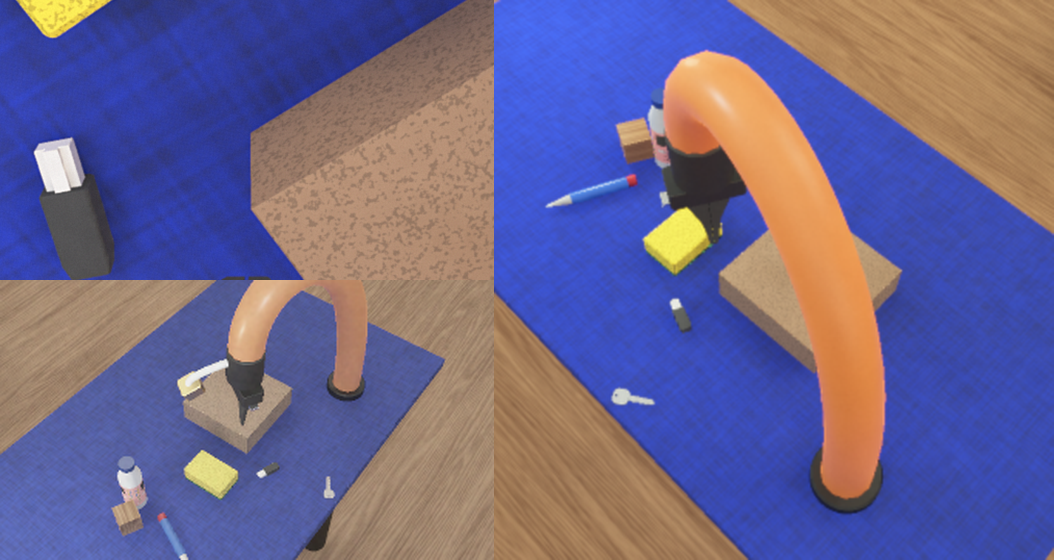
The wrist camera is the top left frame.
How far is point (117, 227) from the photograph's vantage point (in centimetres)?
29.0

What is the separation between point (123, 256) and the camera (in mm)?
295

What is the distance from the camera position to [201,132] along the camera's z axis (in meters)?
0.276

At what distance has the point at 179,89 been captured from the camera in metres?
0.270

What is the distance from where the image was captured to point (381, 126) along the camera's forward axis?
21.9 cm

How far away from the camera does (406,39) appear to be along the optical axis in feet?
0.855

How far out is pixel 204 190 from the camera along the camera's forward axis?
28.5cm

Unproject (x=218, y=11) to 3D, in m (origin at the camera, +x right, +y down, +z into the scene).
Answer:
(-0.009, -0.041, 0.260)

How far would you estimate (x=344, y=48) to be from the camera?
265mm

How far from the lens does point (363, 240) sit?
228 mm
